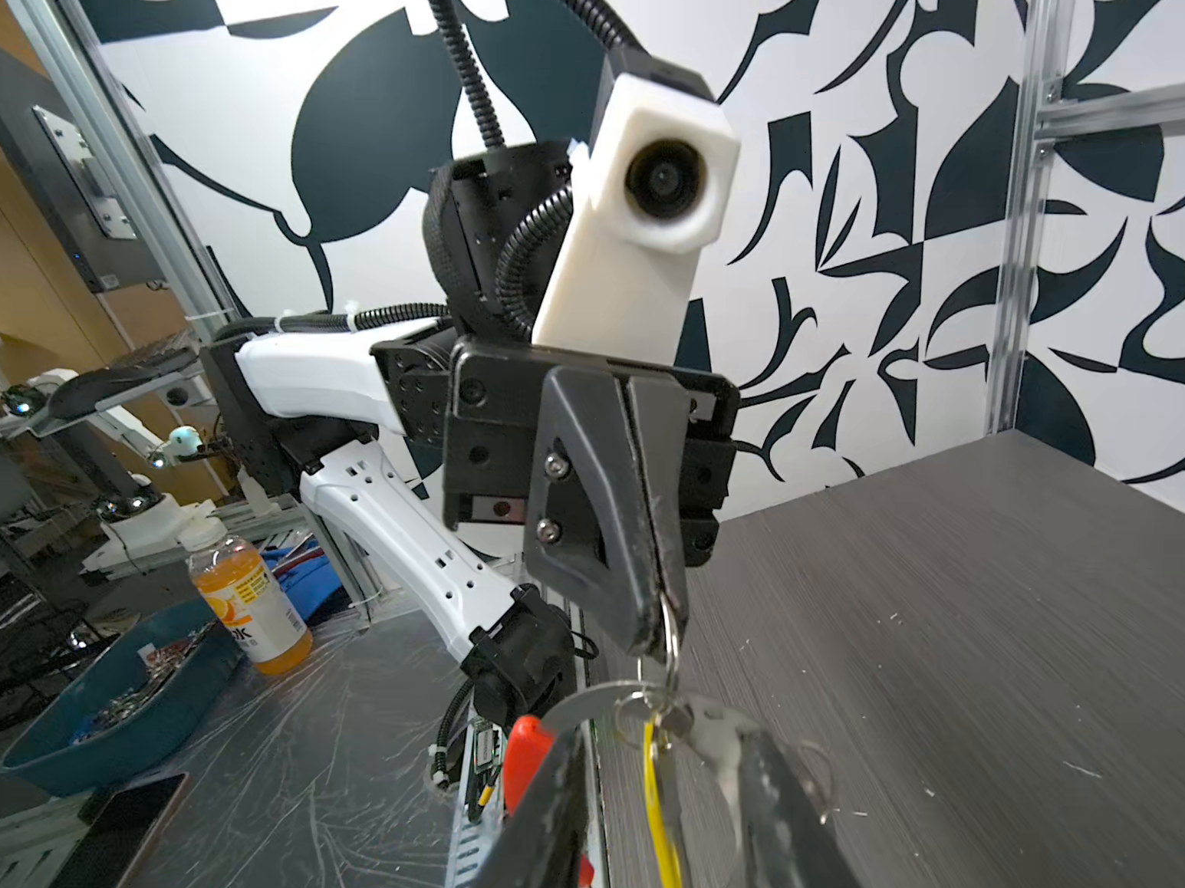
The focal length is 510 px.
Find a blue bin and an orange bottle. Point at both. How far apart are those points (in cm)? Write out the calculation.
Blue bin: pixel (121, 712), depth: about 57.9 cm
Orange bottle: pixel (250, 605), depth: about 61.2 cm
Gap in the image plane: about 16.0 cm
Depth gap = 61.2 - 57.9 = 3.3 cm
Distance = sqrt(gap in the image plane^2 + depth gap^2) = sqrt(16.0^2 + 3.3^2) = 16.3 cm
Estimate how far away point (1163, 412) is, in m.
0.629
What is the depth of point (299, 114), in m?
0.529
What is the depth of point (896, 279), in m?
0.747
